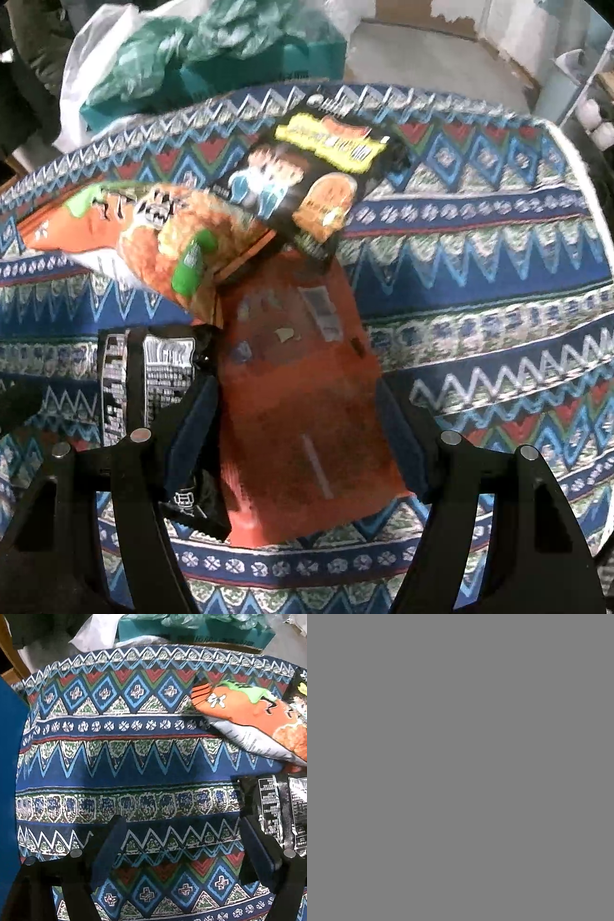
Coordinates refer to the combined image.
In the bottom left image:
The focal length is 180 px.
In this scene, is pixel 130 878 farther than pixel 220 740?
No

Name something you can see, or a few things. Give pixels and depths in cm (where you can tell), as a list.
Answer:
- white plastic bag (114, 618)
- patterned blue cloth (126, 754): 16.8 cm

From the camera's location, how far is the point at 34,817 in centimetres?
13.9

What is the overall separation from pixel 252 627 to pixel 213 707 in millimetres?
270

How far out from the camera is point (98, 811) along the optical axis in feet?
0.49

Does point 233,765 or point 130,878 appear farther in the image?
point 233,765

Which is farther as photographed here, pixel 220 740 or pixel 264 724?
pixel 220 740

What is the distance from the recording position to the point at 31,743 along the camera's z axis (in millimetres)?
159

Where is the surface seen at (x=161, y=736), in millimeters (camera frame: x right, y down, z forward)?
(7, -31, 175)

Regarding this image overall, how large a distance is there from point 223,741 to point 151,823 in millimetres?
112

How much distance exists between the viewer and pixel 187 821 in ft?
0.51

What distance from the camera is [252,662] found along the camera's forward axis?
17.8 centimetres

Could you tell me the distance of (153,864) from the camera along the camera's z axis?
0.473 ft

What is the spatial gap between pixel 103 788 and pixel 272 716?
6.54 inches

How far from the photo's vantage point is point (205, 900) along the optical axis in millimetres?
131

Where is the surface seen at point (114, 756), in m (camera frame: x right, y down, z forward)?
(-0.037, -0.010, 0.166)

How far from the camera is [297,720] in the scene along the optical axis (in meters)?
0.12

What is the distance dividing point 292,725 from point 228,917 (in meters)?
0.20
